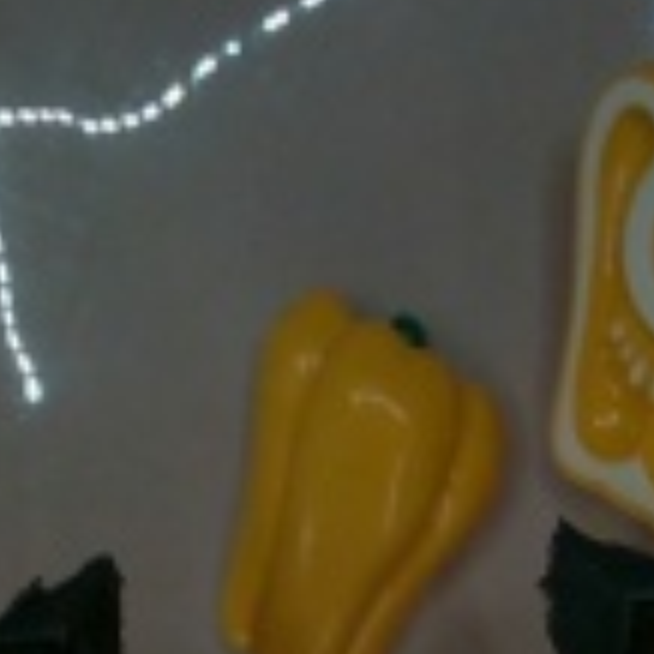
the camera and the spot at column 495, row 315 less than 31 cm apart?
Yes.
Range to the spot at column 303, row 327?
18.3 cm.
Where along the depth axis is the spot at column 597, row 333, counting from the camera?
16.9 cm.
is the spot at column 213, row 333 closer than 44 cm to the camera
Yes.
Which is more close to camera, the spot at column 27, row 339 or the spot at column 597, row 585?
The spot at column 597, row 585.
